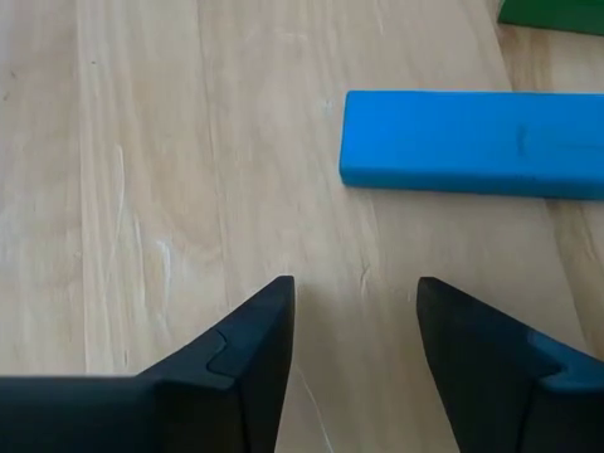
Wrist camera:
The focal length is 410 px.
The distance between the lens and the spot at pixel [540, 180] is 3.9 in.
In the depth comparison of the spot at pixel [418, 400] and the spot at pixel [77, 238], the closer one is the spot at pixel [418, 400].
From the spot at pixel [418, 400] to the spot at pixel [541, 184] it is 2.5 in.
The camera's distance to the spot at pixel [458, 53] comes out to 4.9 in.
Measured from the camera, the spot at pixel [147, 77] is 5.6 in away.
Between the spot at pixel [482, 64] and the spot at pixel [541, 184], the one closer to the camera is the spot at pixel [541, 184].
